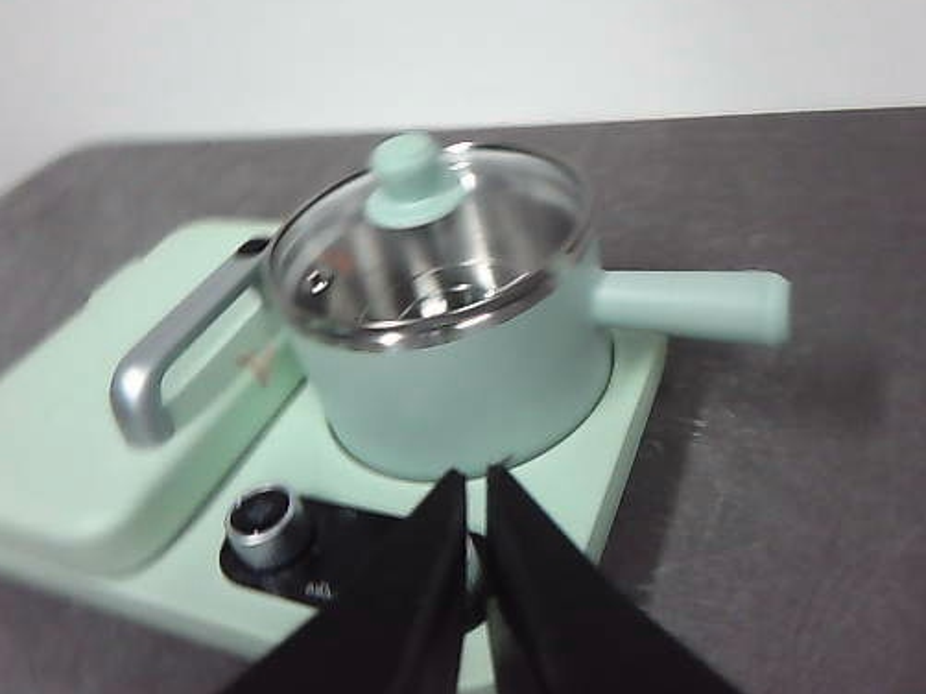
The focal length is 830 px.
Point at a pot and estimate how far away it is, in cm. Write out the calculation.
Pixel: (439, 288)
Edge pixels: (409, 478), (525, 152)
Apparent size = √((525 - 409)² + (478 - 152)²) = 346 px
True size ≈ 17.2 cm
Depth = focal length × true size / apparent size = 830 × 17.2 / 346 = 41.3 cm
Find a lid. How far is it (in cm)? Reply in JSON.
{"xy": [434, 244], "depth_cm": 40.2}
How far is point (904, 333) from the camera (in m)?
0.470
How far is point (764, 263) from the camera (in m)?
0.550
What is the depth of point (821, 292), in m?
0.513
